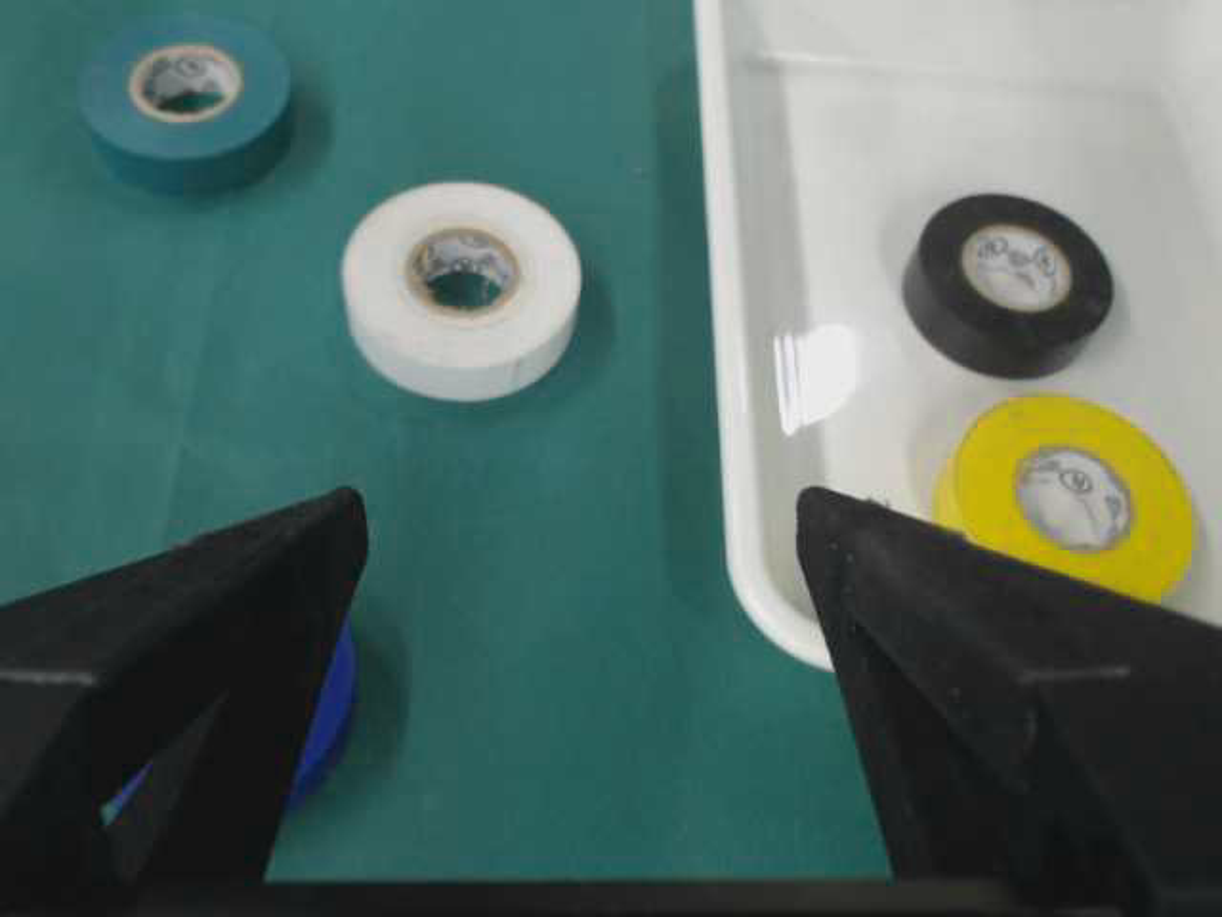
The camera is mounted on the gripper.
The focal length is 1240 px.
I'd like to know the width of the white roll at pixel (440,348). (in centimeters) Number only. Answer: 7.4
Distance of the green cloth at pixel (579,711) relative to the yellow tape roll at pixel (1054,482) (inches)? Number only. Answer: 6.5
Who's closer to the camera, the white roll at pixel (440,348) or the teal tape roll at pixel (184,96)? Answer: white roll
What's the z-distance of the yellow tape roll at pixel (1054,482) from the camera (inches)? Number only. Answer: 15.1
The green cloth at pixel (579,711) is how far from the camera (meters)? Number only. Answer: 0.341
